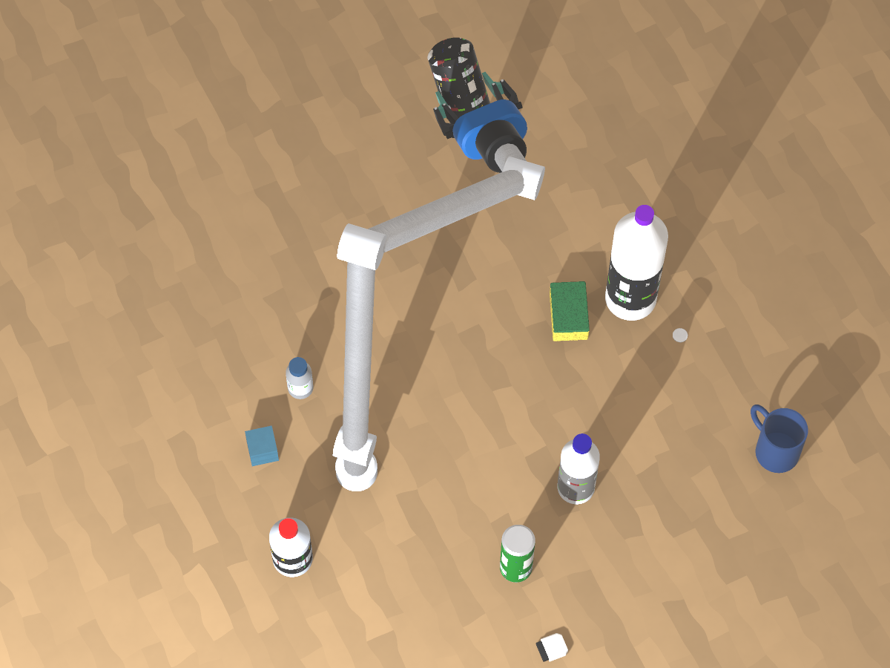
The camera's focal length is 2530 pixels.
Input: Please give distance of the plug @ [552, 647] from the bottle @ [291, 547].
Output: 0.45 m
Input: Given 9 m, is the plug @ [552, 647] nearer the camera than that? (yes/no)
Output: yes
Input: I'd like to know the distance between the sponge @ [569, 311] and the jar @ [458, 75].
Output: 0.49 m
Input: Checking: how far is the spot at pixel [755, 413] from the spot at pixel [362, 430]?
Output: 0.67 m
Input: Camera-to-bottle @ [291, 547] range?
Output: 4.01 m
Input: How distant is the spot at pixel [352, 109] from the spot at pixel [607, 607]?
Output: 1.01 m
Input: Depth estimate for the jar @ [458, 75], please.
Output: 4.01 m
